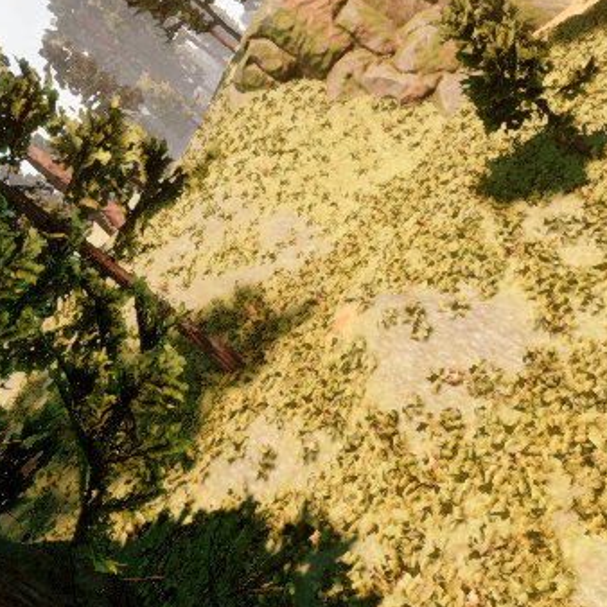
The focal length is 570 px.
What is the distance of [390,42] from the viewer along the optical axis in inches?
1104

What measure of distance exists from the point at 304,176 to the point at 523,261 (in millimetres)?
14767

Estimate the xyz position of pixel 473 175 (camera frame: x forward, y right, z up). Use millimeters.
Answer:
(19675, 6002, 4581)

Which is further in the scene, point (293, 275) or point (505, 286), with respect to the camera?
point (293, 275)

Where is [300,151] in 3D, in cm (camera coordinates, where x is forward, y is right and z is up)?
(2844, -12, 778)

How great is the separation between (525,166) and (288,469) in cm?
1192

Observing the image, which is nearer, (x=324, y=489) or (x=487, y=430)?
(x=487, y=430)

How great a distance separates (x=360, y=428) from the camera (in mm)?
14415

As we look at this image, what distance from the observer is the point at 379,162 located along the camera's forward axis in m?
27.0

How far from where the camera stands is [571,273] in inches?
572

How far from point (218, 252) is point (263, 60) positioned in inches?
428

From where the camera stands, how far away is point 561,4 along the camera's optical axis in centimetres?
2759

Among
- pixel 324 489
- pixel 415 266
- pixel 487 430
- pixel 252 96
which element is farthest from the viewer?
pixel 252 96

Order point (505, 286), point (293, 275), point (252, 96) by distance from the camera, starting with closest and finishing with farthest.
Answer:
point (505, 286) → point (293, 275) → point (252, 96)

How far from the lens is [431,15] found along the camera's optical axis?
1099 inches

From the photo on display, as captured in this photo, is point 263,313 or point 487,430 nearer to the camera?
point 487,430

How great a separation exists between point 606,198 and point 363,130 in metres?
14.8

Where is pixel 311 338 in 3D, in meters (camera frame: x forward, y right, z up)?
(17.57, 0.27, -0.97)

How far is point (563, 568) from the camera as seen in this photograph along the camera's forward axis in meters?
9.33

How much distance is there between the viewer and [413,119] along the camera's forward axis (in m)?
27.3

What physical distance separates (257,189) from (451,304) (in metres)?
15.7

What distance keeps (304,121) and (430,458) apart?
20.8 m

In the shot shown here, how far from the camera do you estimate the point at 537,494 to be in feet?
35.3
